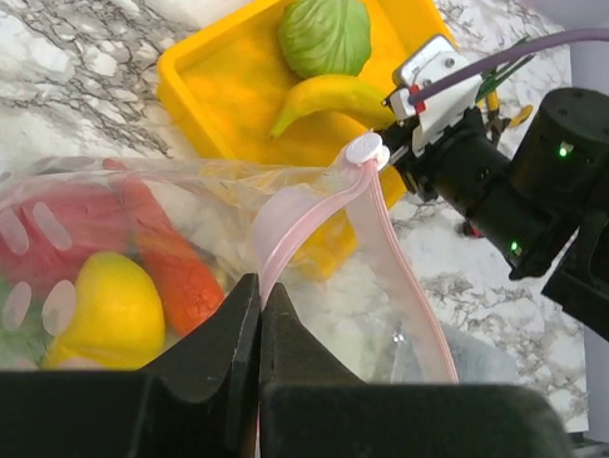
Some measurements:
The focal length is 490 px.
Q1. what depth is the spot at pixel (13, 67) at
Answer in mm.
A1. around 386 mm

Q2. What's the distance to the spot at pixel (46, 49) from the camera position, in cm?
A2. around 40.2 cm

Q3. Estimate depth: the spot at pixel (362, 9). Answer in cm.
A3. around 50.8 cm

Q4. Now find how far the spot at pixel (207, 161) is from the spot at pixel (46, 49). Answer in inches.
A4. around 6.4 in

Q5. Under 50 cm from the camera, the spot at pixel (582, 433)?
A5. nope

